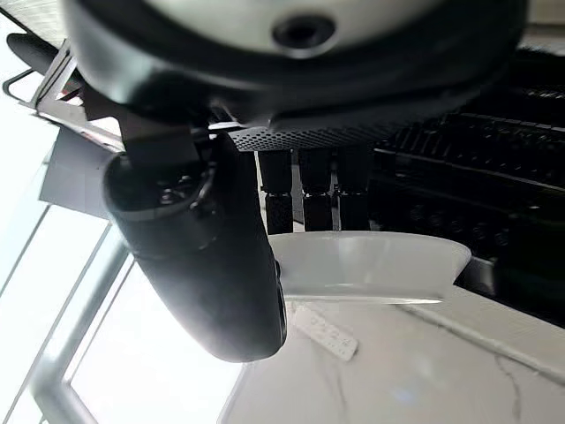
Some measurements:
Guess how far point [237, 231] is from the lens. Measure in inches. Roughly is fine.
That's 3 inches.
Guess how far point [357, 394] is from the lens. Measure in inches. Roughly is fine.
That's 31 inches.
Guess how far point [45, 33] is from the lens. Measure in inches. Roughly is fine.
That's 40 inches.
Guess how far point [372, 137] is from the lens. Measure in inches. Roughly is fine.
That's 4 inches.
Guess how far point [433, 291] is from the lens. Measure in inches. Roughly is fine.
That's 6 inches.
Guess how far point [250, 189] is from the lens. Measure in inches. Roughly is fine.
That's 3 inches.
